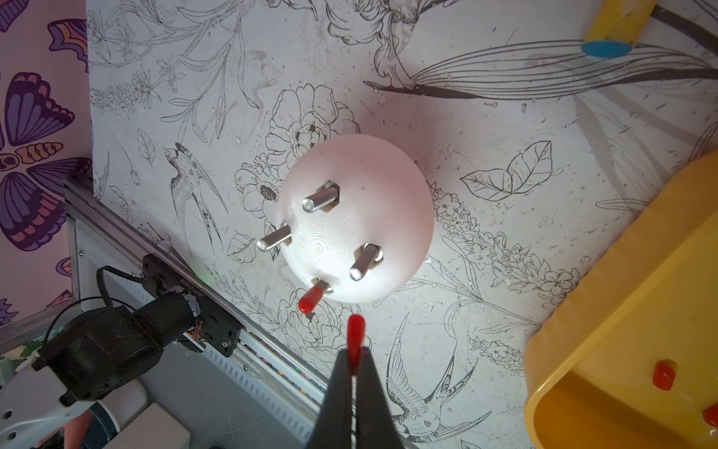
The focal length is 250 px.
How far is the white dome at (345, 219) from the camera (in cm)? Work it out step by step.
Actual span ≈ 9.9 cm
Edges: (303, 155), (393, 291)
Apparent span = sqrt((393 - 303)^2 + (291 - 155)^2) = 163 px
Depth = focal length * actual span / apparent span = 250 * 9.9 / 163 = 15.2 cm
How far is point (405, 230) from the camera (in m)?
0.149
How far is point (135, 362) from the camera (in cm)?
30.7
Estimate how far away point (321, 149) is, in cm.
16.2
